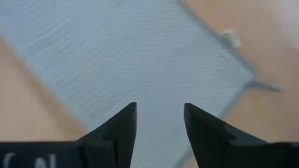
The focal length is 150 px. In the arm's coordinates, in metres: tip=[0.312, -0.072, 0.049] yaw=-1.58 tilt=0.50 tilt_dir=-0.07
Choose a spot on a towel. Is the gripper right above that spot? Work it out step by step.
Towel: at (140, 61)
Spot straight below the gripper: (156, 108)
Error right in the picture ~ -0.018 m
Error up in the picture ~ 0.054 m
Picture right, in the arm's axes = (cos(yaw), sin(yaw)) = (cos(-1.58), sin(-1.58)) = (-0.009, -1.000)
Picture up, in the arm's axes = (-sin(yaw), cos(yaw)) = (1.000, -0.009)
Move = error right * picture right + error up * picture up = -0.018 * (-0.009, -1.000) + 0.054 * (1.000, -0.009) = (0.054, 0.018) m
Target = tip + move = (0.312, -0.072) + (0.054, 0.018) = (0.366, -0.054) m
Distance to move = sqrt(0.054**2 + 0.018**2) = 0.057 m
Lined up (within 0.02 m)? 0.057 >= 0.02, so no
